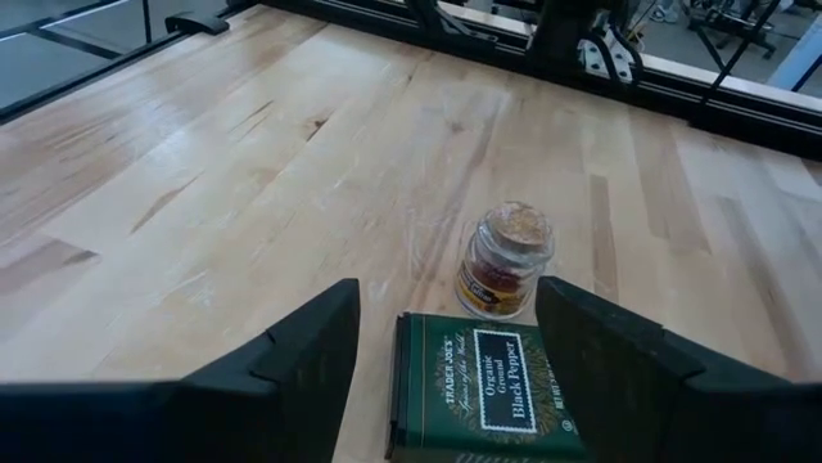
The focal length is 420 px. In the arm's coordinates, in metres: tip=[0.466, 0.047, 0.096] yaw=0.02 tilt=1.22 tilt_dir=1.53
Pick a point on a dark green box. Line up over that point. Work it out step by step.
Dark green box: at (478, 407)
Spot straight below the gripper: (409, 416)
Error right in the picture ≈ 0.026 m
Error up in the picture ≈ 0.005 m
Picture right, in the arm's axes = (cos(yaw), sin(yaw)) = (cos(0.02), sin(0.02)) = (1.000, 0.020)
Picture up, in the arm's axes = (-sin(yaw), cos(yaw)) = (-0.020, 1.000)
Move = error right · picture right + error up · picture up = 0.026 · (1.000, 0.020) + 0.005 · (-0.020, 1.000) = (0.026, 0.006) m
Target = tip + move = (0.466, 0.047) + (0.026, 0.006) = (0.492, 0.053) m
Length of the move = √(0.026² + 0.006²) = 0.027 m
Lined up before the move (within 0.02 m)? 0.027 ≥ 0.02, so no
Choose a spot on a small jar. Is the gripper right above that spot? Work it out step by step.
Small jar: at (509, 252)
Spot straight below the gripper: (409, 416)
Error right in the picture ≈ 0.043 m
Error up in the picture ≈ 0.070 m
Picture right, in the arm's axes = (cos(yaw), sin(yaw)) = (cos(0.02), sin(0.02)) = (1.000, 0.020)
Picture up, in the arm's axes = (-sin(yaw), cos(yaw)) = (-0.020, 1.000)
Move = error right · picture right + error up · picture up = 0.043 · (1.000, 0.020) + 0.070 · (-0.020, 1.000) = (0.042, 0.071) m
Target = tip + move = (0.466, 0.047) + (0.042, 0.071) = (0.508, 0.118) m
Length of the move = √(0.042² + 0.071²) = 0.082 m
Lined up (within 0.02 m)? 0.082 ≥ 0.02, so no
